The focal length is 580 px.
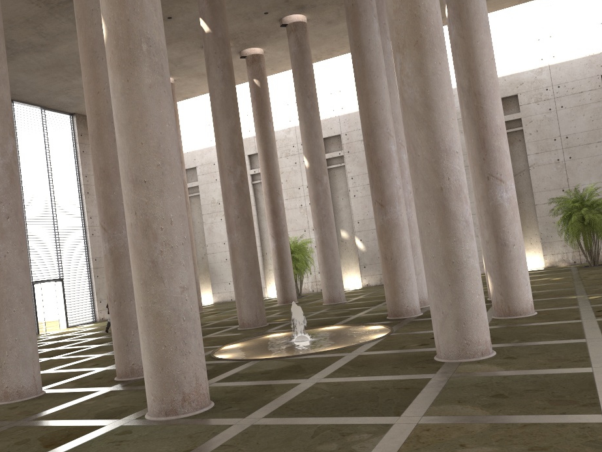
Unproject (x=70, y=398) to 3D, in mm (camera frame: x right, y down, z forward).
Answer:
(-3751, 2800, 9408)

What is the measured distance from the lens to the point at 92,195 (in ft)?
96.2

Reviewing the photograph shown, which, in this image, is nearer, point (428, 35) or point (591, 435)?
point (591, 435)

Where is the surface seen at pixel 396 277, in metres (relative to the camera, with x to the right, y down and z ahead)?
(2.30, 1.25, 13.98)

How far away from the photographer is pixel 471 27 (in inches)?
469

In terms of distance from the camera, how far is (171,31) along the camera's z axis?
20954 millimetres

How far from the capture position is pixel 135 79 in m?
7.39

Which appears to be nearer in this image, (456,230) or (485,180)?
(456,230)

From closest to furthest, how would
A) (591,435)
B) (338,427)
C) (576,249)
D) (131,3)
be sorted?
(591,435), (338,427), (131,3), (576,249)

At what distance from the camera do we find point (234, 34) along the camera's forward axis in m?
22.0

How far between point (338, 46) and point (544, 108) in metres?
8.96

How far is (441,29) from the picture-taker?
8607 millimetres

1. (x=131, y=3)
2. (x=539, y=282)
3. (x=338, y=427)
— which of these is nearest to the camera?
(x=338, y=427)

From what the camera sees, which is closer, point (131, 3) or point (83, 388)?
point (131, 3)

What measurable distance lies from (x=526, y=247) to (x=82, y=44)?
777 inches

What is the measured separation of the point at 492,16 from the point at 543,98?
14.1 feet

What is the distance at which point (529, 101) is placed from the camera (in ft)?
79.4

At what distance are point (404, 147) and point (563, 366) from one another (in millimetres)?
9690

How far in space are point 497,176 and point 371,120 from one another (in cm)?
373

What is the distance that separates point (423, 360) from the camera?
8593 millimetres

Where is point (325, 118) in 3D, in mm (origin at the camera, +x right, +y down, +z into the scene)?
(1195, -5178, 27921)

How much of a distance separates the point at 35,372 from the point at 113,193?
134 inches

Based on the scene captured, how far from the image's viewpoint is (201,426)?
6.62m
